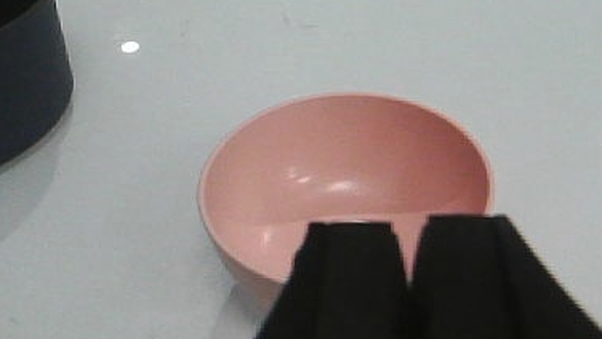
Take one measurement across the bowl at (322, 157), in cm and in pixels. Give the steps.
Physical size ≈ 13.1 cm
Edges: (204, 219), (483, 155)
Size in the image = √((483 − 204)² + (219 − 155)²) = 286 px
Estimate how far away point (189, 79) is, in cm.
52.3
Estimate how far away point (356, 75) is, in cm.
53.0
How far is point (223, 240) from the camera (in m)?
0.352
